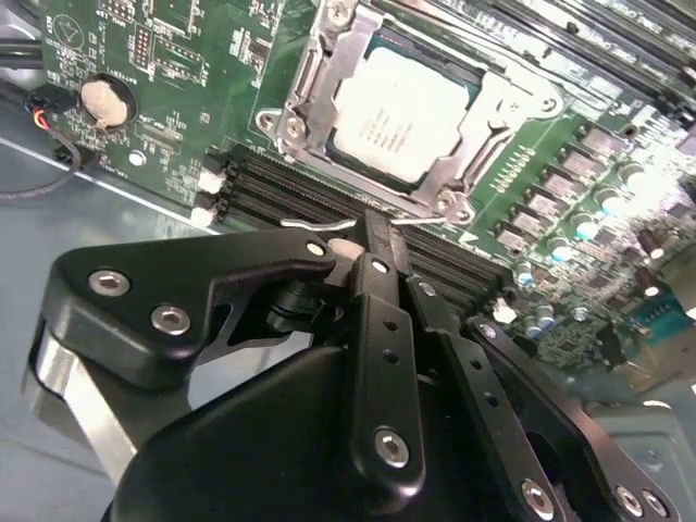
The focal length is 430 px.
- The spot at column 326, row 480 or the cpu near column 402, row 113: which one is farther away from the camera?
- the cpu near column 402, row 113
- Give the depth of the spot at column 406, row 223 relative to the camera. In meters, please.
- 0.202 m
- How far is the spot at column 326, row 480 located from the cpu near column 402, row 113, in meters?
- 0.135 m
- how far away is the spot at column 551, row 148 from the camera in this shot
In meters, please.
- 0.168 m
- Depth check: which is nearer the camera, the spot at column 502, row 504 or the spot at column 588, row 201?
- the spot at column 502, row 504
- Find the real distance, not the image one, between the spot at column 502, row 504 and the spot at column 588, row 201. In meters, please.
- 0.153 m
